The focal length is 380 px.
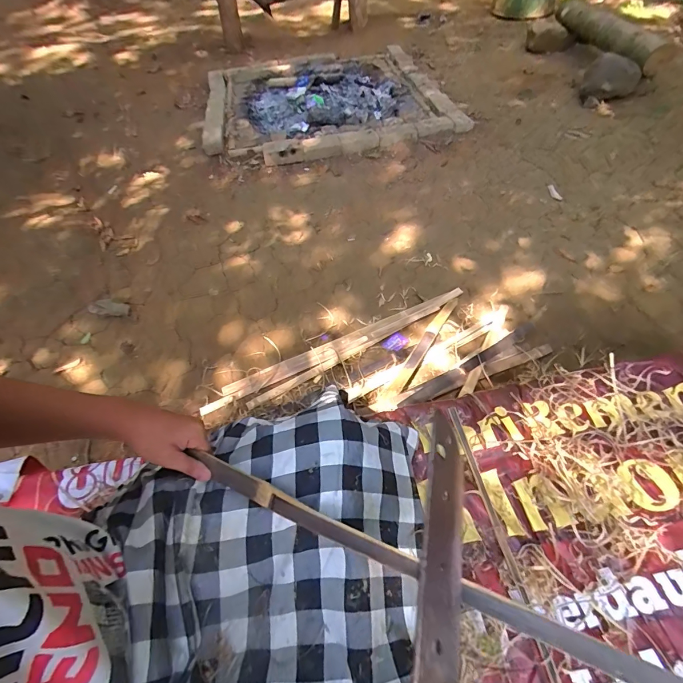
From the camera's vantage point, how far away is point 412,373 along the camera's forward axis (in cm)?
109.4

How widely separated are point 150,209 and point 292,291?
43.80 inches

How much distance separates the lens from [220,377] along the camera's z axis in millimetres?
1291

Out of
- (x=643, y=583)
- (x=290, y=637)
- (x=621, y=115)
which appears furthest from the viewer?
(x=621, y=115)

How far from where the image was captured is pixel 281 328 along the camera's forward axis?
141.9 centimetres

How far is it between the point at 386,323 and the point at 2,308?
1.65m

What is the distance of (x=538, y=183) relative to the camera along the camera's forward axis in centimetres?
172.8

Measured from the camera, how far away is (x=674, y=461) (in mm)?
617

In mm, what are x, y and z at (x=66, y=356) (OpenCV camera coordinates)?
(-1017, 54, 1395)

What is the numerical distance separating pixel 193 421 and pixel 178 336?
105.4cm

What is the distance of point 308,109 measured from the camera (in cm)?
223.1

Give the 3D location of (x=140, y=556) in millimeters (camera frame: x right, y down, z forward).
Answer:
(-206, 220, 386)

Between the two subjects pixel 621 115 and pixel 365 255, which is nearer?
pixel 365 255

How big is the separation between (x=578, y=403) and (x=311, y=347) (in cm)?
84.0

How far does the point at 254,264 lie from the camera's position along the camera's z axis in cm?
163.2

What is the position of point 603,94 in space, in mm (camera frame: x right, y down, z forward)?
(1427, -1344, 2052)

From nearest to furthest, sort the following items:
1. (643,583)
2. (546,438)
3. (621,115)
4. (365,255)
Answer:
1. (643,583)
2. (546,438)
3. (365,255)
4. (621,115)

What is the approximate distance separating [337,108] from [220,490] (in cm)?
234.3

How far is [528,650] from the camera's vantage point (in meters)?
0.49

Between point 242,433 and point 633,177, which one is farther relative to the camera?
point 633,177

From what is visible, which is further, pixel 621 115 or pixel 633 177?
pixel 621 115

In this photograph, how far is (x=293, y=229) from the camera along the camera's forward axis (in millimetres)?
1698

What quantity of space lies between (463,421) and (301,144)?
1793 mm
